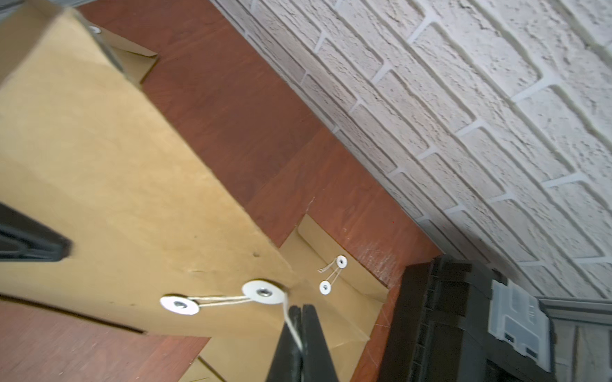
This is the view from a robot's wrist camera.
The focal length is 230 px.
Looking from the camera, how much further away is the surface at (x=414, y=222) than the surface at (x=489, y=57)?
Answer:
About 11.6 inches.
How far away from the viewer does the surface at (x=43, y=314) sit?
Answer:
It's about 13.0 inches away.
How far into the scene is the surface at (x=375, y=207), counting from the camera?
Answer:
I'd say 22.7 inches.
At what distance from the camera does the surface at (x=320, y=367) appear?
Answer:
About 2.6 inches.
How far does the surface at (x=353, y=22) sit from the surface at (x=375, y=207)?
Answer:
Around 14.4 inches.
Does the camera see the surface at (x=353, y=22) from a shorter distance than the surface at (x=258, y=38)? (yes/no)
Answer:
yes
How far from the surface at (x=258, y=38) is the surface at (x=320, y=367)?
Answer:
25.1 inches or so.
